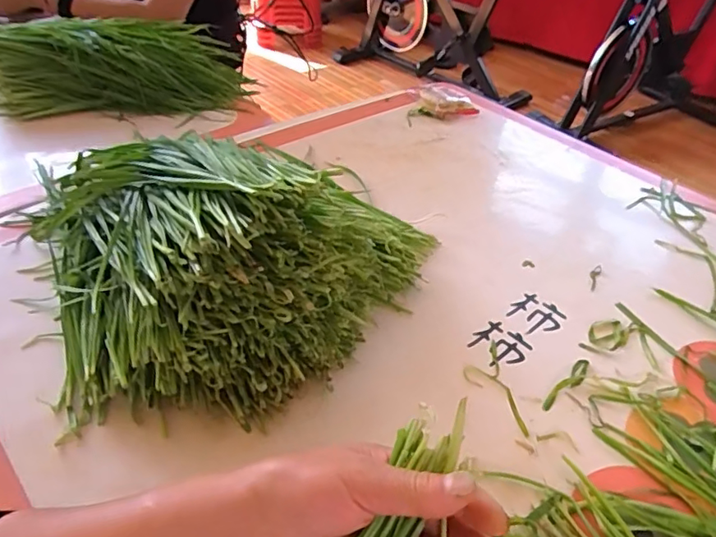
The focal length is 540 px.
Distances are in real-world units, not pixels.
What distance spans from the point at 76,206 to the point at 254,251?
0.678ft

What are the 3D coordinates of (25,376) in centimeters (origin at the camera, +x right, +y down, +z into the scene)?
(-25.0, 8.2, 42.1)

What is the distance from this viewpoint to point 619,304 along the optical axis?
511mm

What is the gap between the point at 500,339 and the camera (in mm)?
472

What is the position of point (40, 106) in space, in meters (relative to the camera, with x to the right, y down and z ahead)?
(-0.412, -0.211, 0.725)

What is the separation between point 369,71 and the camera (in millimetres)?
2799

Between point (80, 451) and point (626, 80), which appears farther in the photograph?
point (626, 80)

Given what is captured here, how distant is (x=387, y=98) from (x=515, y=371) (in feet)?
1.746

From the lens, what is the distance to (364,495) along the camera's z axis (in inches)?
10.02

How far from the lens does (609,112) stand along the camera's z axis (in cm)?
239.1

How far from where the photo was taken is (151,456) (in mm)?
376

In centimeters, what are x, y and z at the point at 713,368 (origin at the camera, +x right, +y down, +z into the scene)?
(31.1, 8.7, 45.4)

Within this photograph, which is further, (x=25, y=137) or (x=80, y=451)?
(x=25, y=137)

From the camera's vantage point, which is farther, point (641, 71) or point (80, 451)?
point (641, 71)

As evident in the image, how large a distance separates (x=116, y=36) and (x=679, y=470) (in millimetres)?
831

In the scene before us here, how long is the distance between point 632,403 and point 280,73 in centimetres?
263.0

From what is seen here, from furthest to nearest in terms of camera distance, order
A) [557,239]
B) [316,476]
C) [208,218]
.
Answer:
1. [557,239]
2. [208,218]
3. [316,476]

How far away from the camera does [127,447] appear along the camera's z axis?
38.3 centimetres

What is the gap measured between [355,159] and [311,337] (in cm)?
35.1

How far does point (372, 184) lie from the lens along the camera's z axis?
68.0 cm

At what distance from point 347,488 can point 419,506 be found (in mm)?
35

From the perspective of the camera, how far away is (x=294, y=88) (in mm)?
2776

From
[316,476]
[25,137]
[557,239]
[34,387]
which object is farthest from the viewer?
[25,137]
